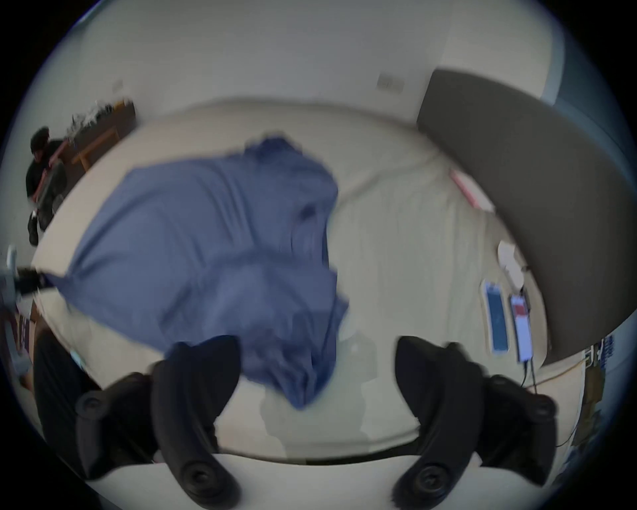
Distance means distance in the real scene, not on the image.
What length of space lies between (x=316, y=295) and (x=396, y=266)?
0.466 ft

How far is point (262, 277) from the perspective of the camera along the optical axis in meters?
0.240

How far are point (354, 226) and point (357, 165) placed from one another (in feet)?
0.770

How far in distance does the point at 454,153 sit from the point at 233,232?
3.283 feet

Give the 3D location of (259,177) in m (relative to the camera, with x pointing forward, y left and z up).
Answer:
(0.382, 0.131, 0.172)

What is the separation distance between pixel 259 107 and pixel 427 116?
3.257 feet

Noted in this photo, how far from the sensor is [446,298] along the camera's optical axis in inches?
10.44

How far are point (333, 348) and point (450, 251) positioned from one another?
0.304 metres

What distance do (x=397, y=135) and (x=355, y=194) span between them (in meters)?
0.595

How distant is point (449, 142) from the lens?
691mm

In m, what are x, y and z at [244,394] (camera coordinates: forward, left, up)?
(0.166, 0.085, -0.160)

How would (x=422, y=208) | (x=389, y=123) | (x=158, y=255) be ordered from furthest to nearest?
(x=389, y=123) → (x=422, y=208) → (x=158, y=255)

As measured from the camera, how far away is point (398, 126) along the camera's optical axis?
0.823 metres

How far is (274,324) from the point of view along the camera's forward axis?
21.2 centimetres

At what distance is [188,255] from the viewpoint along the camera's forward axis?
25.6 cm

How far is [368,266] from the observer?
0.934ft

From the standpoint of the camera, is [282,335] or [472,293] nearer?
[282,335]

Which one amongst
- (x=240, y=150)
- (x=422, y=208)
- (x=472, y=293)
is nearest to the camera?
(x=472, y=293)

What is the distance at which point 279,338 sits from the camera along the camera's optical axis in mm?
204

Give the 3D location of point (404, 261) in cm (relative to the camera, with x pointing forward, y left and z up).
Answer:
(29.8, -14.5, -1.0)

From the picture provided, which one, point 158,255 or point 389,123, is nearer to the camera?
point 158,255

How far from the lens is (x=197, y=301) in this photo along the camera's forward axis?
0.720 ft
